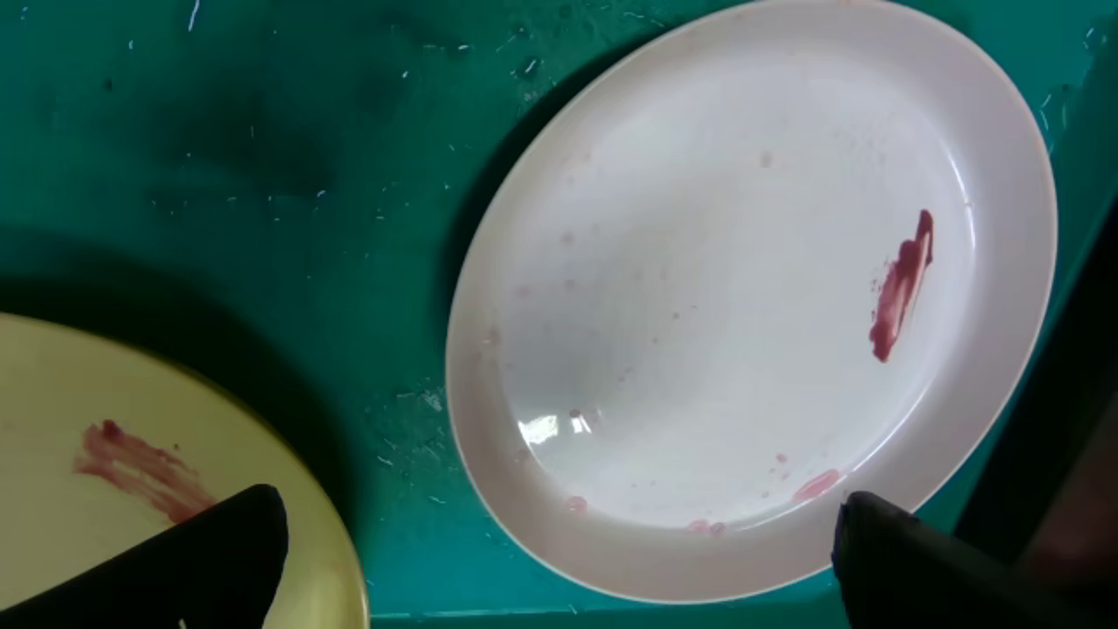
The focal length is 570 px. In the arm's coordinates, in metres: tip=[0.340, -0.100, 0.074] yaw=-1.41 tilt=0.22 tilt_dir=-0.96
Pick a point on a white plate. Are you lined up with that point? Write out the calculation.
White plate: pixel (734, 278)
Where the gripper would land: (508, 344)
Gap right in the picture ≈ 0.069 m
Gap up in the picture ≈ 0.015 m
Picture right, in the arm's axes = (cos(yaw), sin(yaw)) = (cos(-1.41), sin(-1.41)) = (0.160, -0.987)
Picture up, in the arm's axes = (-sin(yaw), cos(yaw)) = (0.987, 0.160)
Move = gap right · picture right + gap up · picture up = 0.069 · (0.160, -0.987) + 0.015 · (0.987, 0.160) = (0.026, -0.066) m
Target = tip + move = (0.340, -0.100) + (0.026, -0.066) = (0.366, -0.166) m
Distance to move = √(0.026² + (-0.066)²) = 0.071 m
Lined up (within 0.02 m)? 0.071 ≥ 0.02, so no
